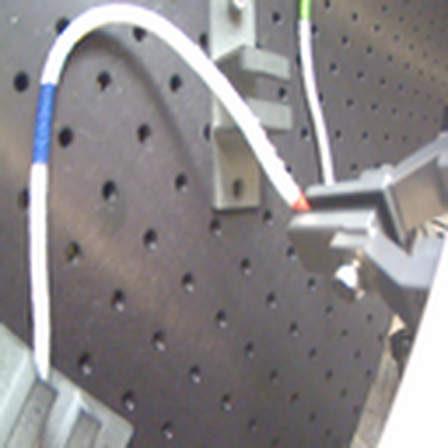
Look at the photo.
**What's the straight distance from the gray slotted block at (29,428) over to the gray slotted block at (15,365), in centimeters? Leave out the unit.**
2.0

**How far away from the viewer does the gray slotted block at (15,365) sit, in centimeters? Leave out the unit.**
11.2

